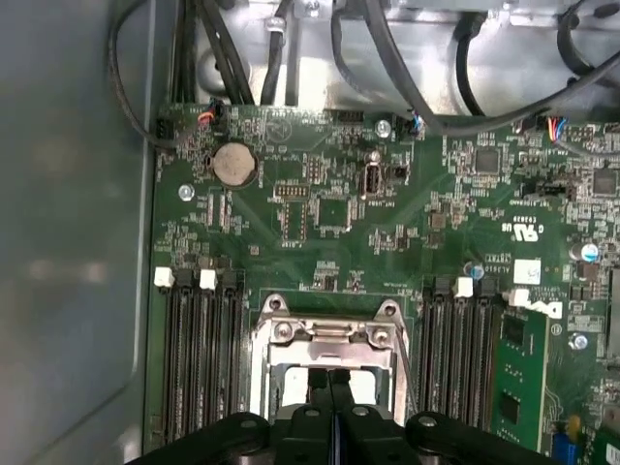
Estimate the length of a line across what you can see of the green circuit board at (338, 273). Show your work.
Real span ≈ 22.5 cm
Opposite edges: (152, 258), (609, 295)
Span in the image = √((609 − 152)² + (295 − 258)²) = 458 px
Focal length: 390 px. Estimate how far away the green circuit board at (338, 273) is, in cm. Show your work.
Distance from the camera = focal length × real span ÷ span in the image = 390 × 22.5 ÷ 458 = 19.2 cm
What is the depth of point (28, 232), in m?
0.110
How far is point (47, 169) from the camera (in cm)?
11.7
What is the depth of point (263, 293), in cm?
18.8
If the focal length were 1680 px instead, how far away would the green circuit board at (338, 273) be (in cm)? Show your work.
Distance from the camera = focal length × real span ÷ span in the image = 1680 × 22.5 ÷ 458 = 82.5 cm
